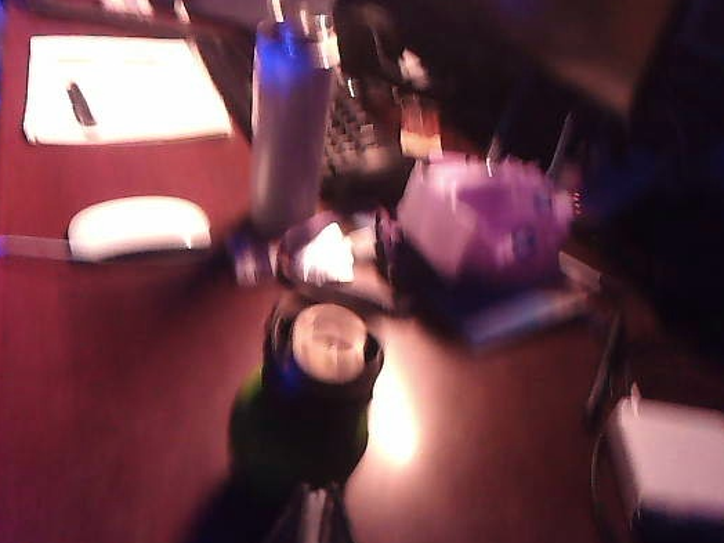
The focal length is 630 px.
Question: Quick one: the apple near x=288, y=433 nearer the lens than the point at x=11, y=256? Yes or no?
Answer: yes

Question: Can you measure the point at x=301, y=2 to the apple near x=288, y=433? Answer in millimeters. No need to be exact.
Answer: 898 mm

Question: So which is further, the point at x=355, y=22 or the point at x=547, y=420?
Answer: the point at x=355, y=22

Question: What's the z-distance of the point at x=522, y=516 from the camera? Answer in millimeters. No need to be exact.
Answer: 388 mm

